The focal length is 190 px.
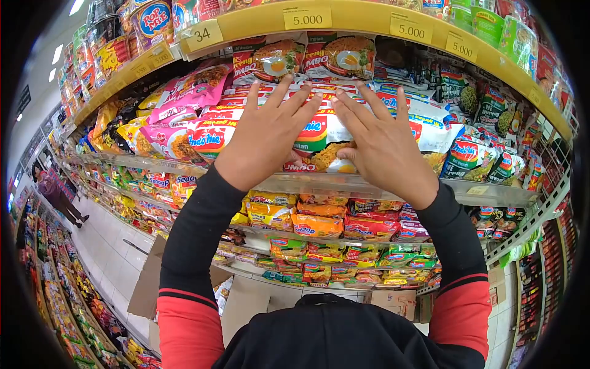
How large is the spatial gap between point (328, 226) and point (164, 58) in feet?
1.530

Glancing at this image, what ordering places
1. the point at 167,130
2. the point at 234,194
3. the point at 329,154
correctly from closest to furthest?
the point at 234,194, the point at 329,154, the point at 167,130

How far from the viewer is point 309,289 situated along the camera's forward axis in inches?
49.59

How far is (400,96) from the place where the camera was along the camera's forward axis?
204 mm

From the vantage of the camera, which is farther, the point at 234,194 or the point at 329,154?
the point at 329,154

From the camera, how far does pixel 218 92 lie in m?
0.285

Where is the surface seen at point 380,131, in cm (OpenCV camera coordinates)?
(9.3, -5.6, 19.2)

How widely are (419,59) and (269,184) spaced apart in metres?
0.443

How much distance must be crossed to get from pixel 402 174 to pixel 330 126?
4.15 inches

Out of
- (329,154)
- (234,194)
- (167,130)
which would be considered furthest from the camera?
(167,130)

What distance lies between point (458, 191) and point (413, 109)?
0.604 ft

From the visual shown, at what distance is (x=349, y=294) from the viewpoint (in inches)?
47.25

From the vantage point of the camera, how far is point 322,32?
260mm

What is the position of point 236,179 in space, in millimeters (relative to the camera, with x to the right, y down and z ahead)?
(-62, -2, 183)

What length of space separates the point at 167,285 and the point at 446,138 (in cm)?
45.1

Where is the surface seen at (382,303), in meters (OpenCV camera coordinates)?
(0.533, 0.769, 0.921)

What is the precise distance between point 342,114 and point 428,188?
0.441 feet

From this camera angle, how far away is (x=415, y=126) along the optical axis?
0.695 feet

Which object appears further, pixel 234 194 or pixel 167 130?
pixel 167 130

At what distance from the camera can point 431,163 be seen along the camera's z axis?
0.734 feet

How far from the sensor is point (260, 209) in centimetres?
46.1

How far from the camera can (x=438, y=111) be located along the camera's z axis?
0.750 feet
